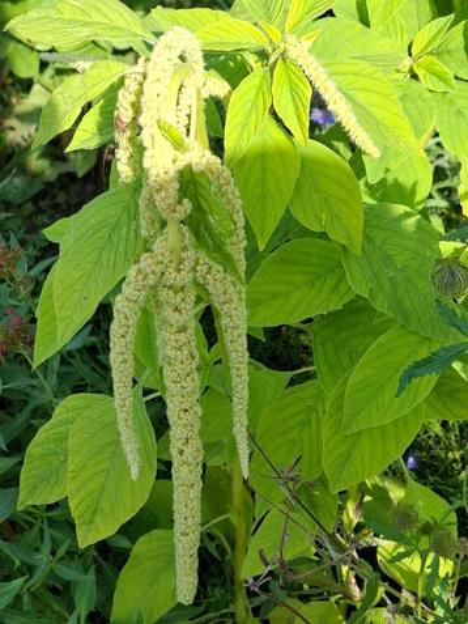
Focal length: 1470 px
what depth is the pale green flower cluster located at (178, 271) at
Answer in inches. 37.9 inches
So how far away from us is the yellow-green leaf located at (292, 98) in this picture in inches? 42.3 inches
Range to the drooping flower tassel located at (182, 412) in inches? 40.3 inches
